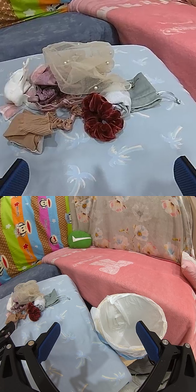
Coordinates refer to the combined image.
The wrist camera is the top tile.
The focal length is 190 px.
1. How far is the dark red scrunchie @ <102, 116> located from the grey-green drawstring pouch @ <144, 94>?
11.1 centimetres.
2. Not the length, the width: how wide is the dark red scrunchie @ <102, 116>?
8.1 centimetres.
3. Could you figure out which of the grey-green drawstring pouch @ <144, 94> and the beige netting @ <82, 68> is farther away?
The grey-green drawstring pouch.
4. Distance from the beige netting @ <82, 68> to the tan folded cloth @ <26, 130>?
13.1 centimetres.
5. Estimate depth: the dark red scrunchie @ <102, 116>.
29.6 centimetres.
